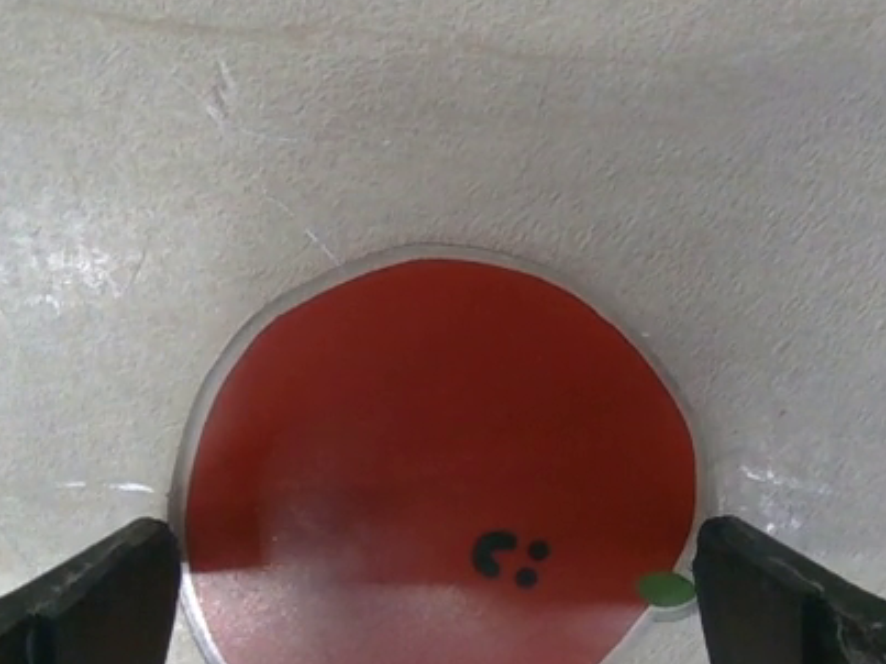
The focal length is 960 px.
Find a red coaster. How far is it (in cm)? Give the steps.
Location: (438, 493)
Edge pixels: (221, 384), (632, 626)
Apparent size = sqrt((632 - 221)**2 + (626 - 384)**2) = 477 px
Real size ~ 7.5 cm
Distance from the camera = focal length * real size / apparent size = 960 * 7.5 / 477 = 15.1 cm
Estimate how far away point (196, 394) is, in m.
0.145
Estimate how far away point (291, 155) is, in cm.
13.2
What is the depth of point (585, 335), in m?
0.140
